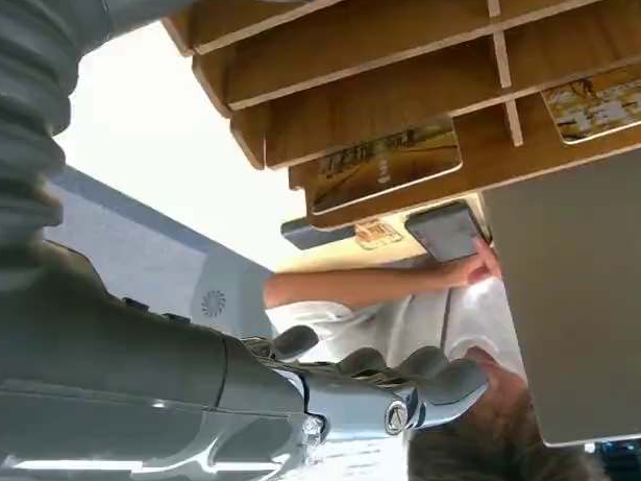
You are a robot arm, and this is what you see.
- Checking: how far is the spot at pixel [631, 8] from my camera right now? I need it in cm. No need to be exact.
- Roughly 15 cm
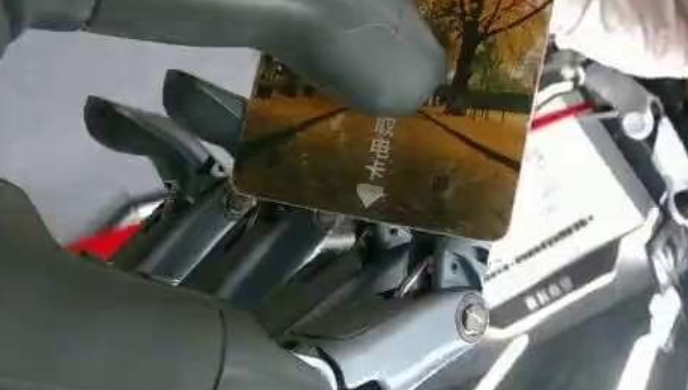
- Checking: how far is the spot at pixel [496, 0] from my camera right now? I need it in cm. No need to be exact.
- Roughly 12 cm
